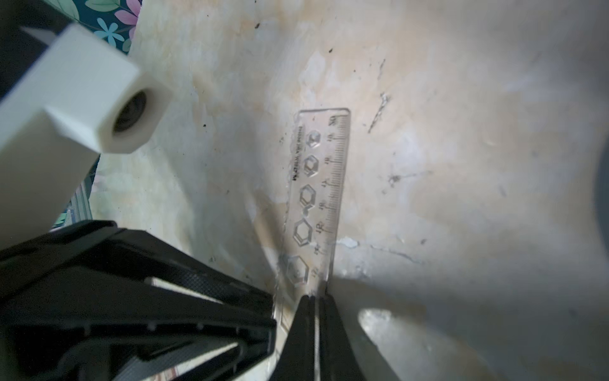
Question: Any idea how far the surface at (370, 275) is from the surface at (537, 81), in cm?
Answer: 7.8

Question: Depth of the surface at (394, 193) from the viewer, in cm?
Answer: 8.2

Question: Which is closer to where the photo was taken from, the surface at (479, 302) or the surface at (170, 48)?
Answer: surface at (479, 302)

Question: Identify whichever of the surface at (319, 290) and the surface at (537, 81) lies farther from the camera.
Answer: surface at (319, 290)

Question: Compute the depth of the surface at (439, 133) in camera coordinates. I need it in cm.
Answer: 7.4

